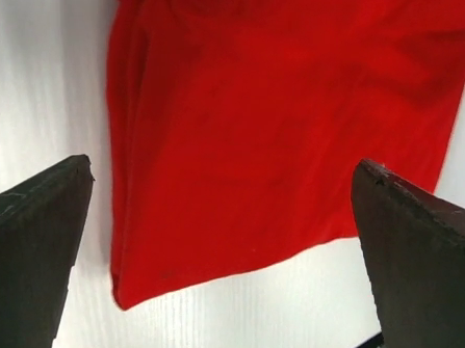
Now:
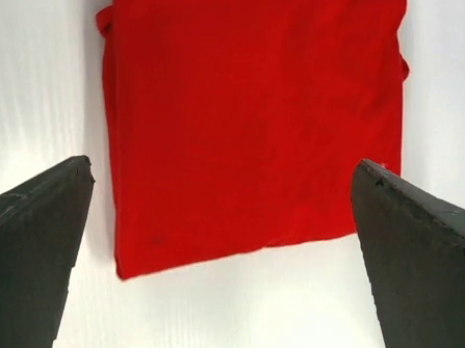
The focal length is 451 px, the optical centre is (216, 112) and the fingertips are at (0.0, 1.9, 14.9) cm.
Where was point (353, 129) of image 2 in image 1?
[404, 121]
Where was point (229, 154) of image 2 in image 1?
[256, 152]
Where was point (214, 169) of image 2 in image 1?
[237, 171]
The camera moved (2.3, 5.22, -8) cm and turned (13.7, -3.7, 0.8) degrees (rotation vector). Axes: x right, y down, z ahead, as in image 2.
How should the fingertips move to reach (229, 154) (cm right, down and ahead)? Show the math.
Match in image 1: (256, 152)
Lens distortion: small
Without the rotation = (256, 152) rotated by (-13.7, 3.7, -0.8) degrees = (290, 265)
Parallax in y = 265 - 154 = 111 px
Pixels from centre = 265 - 112 = 153 px
Depth = (focal length * move down - pixels from centre * move ahead) / parallax = (451 * 5.22 - 153 * (-8)) / 111 = (2354.22 - (-1224)) / 111 = 3578.22 / 111 = 32.2 cm
Right of the camera = (x - centre x) * depth / focal length = (229 - 216) * 32.2 / 451 = 0.9 cm
Down from the camera = (y - centre y) * depth / focal length = (154 - 112) * 32.2 / 451 = 3.0 cm
From the fingertips = (right, down, depth) - fingertips = (0.9, 3.0, 32.2) - (0.0, 1.9, 14.9) = (0.9, 1.1, 17.3) cm
Is that point where the fingertips would close? no
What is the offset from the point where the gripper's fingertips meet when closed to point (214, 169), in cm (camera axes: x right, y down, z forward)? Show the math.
Match in image 1: (237, 171)
Lens distortion: small
Without the rotation = (237, 171) rotated by (-13.7, 3.7, -0.8) degrees = (270, 287)
Parallax in y = 287 - 169 = 118 px
Pixels from centre = 287 - 112 = 175 px
Depth = (focal length * move down - pixels from centre * move ahead) / parallax = (451 * 5.22 - 175 * (-8)) / 118 = (2354.22 - (-1400)) / 118 = 3754.22 / 118 = 31.8 cm
Right of the camera = (x - centre x) * depth / focal length = (214 - 216) * 31.8 / 451 = -0.1 cm
Down from the camera = (y - centre y) * depth / focal length = (169 - 112) * 31.8 / 451 = 4.0 cm
From the fingertips = (right, down, depth) - fingertips = (-0.1, 4.0, 31.8) - (0.0, 1.9, 14.9) = (-0.1, 2.1, 16.9) cm
Is that point where the fingertips would close? no
